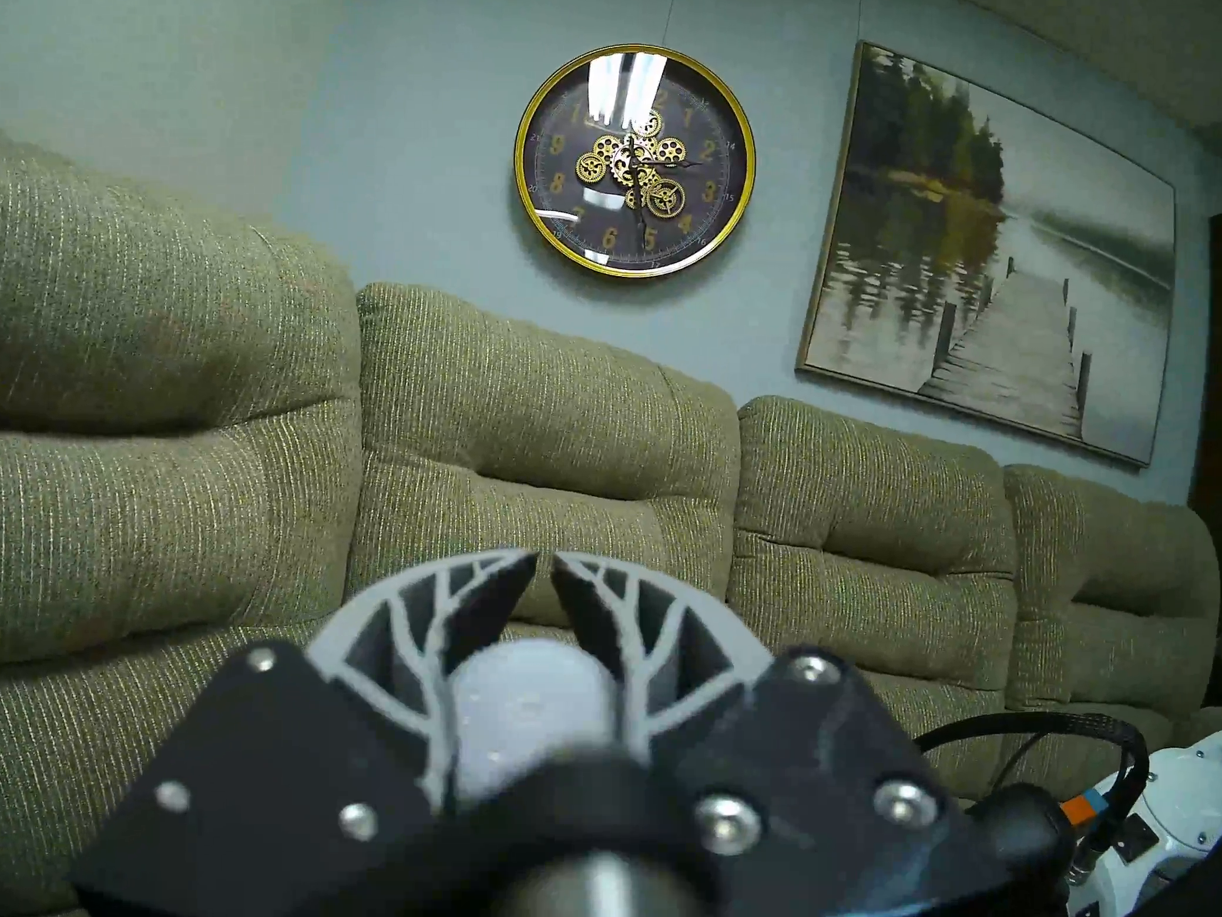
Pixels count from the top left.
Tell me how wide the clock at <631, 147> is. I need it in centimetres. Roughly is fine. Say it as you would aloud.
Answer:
fifty-nine centimetres
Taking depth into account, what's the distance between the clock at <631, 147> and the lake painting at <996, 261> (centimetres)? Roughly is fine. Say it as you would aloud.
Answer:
one hundred three centimetres
